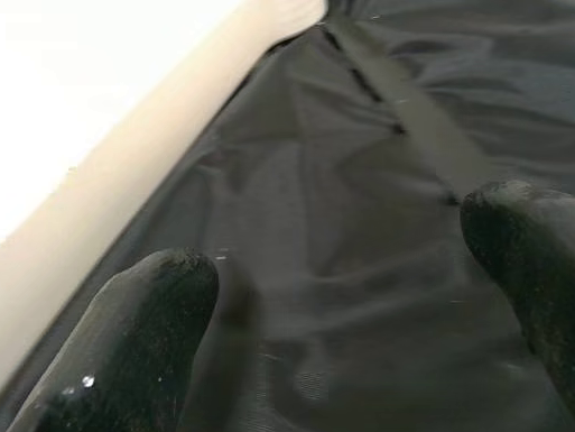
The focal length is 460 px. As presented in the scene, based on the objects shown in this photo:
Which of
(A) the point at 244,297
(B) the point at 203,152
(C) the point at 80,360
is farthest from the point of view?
(B) the point at 203,152

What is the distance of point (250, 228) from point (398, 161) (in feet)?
0.167

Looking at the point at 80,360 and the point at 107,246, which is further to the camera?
the point at 107,246

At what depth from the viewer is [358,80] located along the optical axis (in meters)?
0.187

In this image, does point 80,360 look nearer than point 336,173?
Yes

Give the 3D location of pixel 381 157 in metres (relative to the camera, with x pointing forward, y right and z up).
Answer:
(0.145, 0.030, 0.019)

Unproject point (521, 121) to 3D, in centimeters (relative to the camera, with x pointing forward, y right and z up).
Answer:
(14.5, 7.6, 3.1)

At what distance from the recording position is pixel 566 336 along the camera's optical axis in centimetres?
6.8

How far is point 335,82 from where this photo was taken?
18.8cm

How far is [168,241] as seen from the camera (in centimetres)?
13.8

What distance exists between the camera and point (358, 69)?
0.639ft

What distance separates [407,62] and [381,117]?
0.044m

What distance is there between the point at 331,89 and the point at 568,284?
0.135 meters

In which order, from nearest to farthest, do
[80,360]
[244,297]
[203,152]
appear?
[80,360] < [244,297] < [203,152]

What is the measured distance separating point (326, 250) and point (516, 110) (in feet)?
0.272

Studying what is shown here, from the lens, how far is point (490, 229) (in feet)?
0.298

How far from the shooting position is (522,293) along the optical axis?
0.081m

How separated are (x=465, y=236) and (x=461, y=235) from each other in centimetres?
1.8

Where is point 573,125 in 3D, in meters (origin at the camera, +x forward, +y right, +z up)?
(0.140, 0.090, 0.029)

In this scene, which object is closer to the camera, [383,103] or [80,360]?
[80,360]

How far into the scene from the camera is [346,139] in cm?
15.7

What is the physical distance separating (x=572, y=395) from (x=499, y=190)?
39 mm

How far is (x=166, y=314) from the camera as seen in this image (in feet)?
0.257
